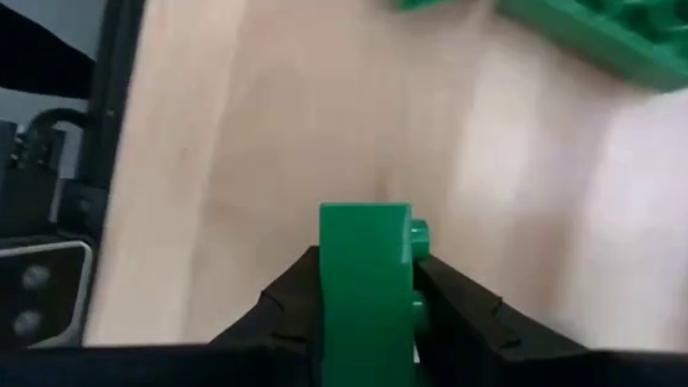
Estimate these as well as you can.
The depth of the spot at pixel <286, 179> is 6in.
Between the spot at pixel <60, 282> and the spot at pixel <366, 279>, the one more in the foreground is the spot at pixel <366, 279>.
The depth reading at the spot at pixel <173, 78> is 7in.
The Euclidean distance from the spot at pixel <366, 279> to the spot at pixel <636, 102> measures 5in.
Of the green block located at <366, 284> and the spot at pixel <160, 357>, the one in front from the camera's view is the spot at pixel <160, 357>.
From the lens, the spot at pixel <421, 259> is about 4in away.
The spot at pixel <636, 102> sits 5in from the camera.
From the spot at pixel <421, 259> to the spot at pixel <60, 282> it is 6in.
